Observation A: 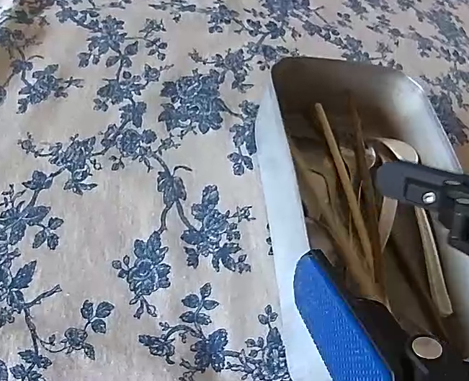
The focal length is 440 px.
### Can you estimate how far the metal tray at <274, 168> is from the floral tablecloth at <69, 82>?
17.1cm

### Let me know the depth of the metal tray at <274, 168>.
26.2cm

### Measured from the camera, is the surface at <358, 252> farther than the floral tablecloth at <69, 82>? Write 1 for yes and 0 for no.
0

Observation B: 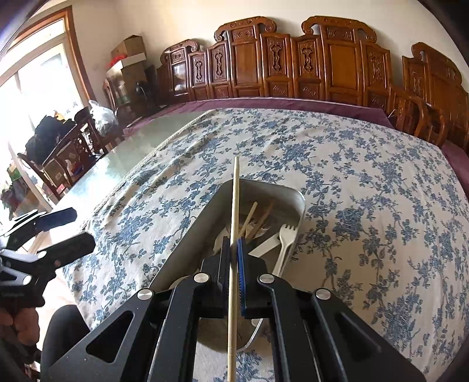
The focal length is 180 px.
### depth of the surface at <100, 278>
23.7cm

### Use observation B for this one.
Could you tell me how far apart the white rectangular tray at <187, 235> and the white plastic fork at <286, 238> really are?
12.2cm

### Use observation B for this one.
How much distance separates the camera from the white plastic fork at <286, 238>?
21.8cm

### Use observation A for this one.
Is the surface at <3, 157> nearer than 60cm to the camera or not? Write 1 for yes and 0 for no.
1

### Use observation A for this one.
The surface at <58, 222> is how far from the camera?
24.5cm

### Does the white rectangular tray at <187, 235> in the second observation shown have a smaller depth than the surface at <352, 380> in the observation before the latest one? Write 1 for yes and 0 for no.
0

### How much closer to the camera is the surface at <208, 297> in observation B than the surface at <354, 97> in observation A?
25.3cm

